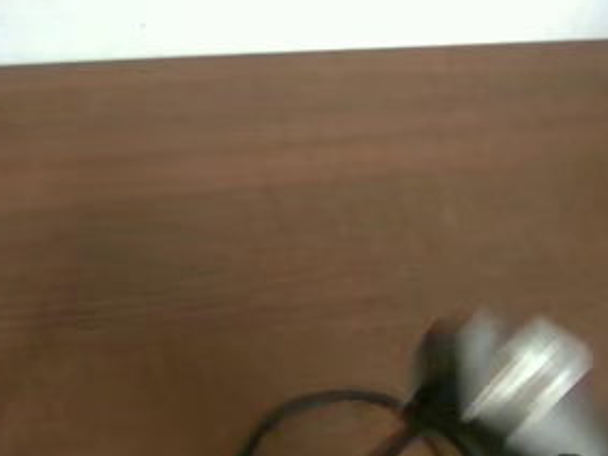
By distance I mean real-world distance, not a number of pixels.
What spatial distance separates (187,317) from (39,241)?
0.373 feet

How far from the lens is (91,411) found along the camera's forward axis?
39.3 cm

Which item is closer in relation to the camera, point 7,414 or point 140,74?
point 7,414

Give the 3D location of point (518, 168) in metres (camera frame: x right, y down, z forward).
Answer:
(0.178, -0.049, 0.613)

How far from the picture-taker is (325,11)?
61.7 centimetres

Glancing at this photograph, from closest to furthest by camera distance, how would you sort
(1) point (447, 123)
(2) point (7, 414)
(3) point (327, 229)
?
1. (2) point (7, 414)
2. (3) point (327, 229)
3. (1) point (447, 123)

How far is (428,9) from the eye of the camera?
2.153ft

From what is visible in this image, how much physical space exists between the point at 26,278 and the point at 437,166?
1.107 feet

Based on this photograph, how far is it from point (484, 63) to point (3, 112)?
446 millimetres

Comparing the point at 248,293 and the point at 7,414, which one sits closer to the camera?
the point at 7,414

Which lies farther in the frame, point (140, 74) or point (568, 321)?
point (140, 74)

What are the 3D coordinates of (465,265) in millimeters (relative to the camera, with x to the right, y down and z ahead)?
(116, 28, 532)

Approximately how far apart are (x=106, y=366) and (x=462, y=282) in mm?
262

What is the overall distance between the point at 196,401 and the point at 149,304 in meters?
0.073

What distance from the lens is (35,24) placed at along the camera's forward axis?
0.529 meters

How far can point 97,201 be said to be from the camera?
19.12 inches

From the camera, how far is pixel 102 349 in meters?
0.419

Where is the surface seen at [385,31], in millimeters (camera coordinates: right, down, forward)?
(73, -181, 658)

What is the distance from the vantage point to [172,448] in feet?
1.288

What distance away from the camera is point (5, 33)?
1.719 ft

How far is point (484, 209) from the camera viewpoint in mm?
574

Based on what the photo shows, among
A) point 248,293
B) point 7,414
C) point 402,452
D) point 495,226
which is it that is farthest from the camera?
point 495,226

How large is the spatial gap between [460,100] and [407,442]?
339 millimetres
